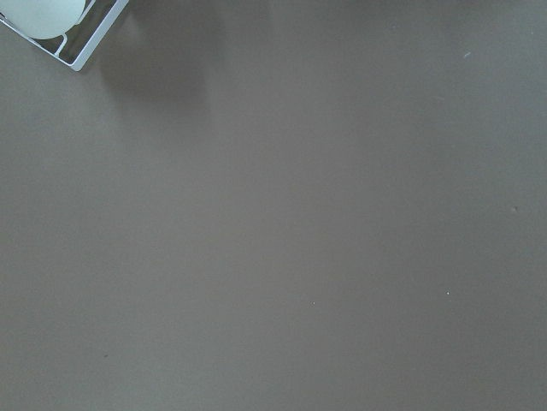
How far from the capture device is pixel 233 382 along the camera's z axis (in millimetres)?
396

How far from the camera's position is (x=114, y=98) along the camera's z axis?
434mm

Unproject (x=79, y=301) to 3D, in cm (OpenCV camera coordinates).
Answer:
(-20.3, 9.8, 41.4)

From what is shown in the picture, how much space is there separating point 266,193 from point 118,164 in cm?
16.2

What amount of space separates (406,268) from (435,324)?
2.36 inches

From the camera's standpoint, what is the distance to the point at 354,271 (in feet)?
1.309

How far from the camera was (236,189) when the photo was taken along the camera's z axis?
0.415 m

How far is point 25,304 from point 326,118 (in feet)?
1.222

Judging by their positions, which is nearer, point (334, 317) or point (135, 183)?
point (334, 317)

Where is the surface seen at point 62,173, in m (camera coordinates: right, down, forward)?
(-0.228, -0.037, 0.429)

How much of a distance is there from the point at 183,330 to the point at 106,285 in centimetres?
9.4

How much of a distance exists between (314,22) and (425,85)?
13.6 cm

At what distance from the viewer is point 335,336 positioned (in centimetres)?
39.4

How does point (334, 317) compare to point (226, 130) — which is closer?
point (334, 317)

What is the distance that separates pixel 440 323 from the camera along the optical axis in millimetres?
389

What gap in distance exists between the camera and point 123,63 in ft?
1.436

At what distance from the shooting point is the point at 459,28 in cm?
41.7

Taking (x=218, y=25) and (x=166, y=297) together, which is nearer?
(x=166, y=297)

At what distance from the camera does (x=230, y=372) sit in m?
0.397

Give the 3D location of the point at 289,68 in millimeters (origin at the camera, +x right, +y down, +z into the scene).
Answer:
(16, -149, 425)

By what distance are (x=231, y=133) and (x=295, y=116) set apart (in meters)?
0.070
